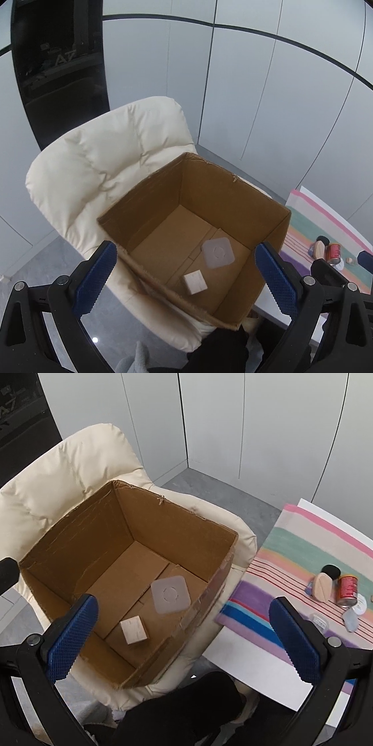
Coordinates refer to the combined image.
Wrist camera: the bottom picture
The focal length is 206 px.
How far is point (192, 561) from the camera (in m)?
0.455
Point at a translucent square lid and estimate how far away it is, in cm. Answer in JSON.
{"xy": [171, 594], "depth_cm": 44.7}
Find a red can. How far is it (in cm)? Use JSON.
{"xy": [347, 589], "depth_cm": 33.6}
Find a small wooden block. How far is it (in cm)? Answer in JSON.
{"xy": [134, 629], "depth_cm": 37.5}
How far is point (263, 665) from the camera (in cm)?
32.4
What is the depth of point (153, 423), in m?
1.034
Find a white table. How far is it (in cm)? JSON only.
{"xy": [254, 674], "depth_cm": 31.6}
